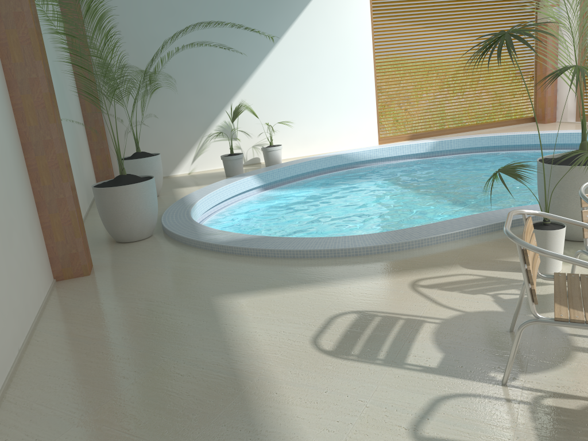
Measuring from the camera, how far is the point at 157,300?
387cm

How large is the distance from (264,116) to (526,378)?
830 cm

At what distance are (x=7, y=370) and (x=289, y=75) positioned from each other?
814 cm

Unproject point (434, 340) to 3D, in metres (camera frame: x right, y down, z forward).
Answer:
(0.79, 0.68, 2.86)

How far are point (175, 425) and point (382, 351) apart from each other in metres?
1.15

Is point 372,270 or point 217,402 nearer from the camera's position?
point 217,402

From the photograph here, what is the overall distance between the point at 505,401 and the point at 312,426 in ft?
2.87

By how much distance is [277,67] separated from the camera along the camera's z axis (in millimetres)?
9924

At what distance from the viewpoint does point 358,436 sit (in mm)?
2164

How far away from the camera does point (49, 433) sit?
7.90 feet

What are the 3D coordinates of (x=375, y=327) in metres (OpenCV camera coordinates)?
(0.50, 0.65, 3.09)

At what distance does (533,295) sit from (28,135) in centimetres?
394

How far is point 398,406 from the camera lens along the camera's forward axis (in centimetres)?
233

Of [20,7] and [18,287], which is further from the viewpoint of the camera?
[20,7]

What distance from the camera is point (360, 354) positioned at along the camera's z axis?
2801 mm

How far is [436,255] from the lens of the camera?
4.15 metres

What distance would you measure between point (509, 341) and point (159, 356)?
6.53 ft

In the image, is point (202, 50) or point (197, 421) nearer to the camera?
point (197, 421)

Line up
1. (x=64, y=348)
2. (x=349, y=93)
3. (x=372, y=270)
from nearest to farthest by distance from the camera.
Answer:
(x=64, y=348) < (x=372, y=270) < (x=349, y=93)

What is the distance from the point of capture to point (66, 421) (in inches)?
98.1

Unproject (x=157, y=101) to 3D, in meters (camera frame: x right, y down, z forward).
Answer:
(-2.54, -2.20, 9.44)

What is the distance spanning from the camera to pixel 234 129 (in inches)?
359

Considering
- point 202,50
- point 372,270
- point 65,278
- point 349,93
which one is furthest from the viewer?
point 349,93
